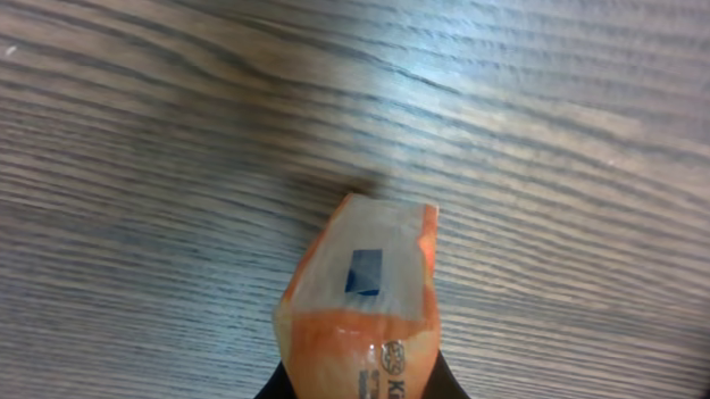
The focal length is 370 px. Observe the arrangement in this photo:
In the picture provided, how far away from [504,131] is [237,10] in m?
0.092

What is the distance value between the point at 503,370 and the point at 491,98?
4.47 inches

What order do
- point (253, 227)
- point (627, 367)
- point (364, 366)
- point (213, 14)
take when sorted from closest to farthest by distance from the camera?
point (364, 366), point (213, 14), point (253, 227), point (627, 367)

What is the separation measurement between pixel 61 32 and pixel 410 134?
0.354 ft

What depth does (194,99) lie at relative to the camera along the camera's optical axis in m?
0.114

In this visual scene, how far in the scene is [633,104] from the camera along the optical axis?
125 mm

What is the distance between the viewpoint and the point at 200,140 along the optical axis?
11.8cm

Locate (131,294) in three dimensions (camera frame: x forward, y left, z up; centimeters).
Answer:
(13.3, 8.1, -3.5)

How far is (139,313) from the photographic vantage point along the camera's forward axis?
13.5cm

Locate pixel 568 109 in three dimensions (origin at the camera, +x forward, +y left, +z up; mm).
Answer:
(124, -72, 30)

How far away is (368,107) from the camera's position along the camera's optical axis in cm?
11.9

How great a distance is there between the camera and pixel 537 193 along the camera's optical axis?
132mm

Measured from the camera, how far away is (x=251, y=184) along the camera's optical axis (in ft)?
0.405

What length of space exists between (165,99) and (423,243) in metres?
0.089

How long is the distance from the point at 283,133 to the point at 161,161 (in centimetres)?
4.1

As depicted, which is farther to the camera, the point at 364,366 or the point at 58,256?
the point at 58,256

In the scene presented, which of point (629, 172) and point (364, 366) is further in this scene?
point (629, 172)

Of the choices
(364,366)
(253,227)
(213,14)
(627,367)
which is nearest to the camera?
(364,366)

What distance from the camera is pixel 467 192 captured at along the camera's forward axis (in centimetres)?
13.0

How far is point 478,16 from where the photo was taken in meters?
0.113

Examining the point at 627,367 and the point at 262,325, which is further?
the point at 627,367

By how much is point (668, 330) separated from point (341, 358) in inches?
6.47

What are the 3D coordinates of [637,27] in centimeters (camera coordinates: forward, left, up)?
(11.7, -9.1, 5.5)
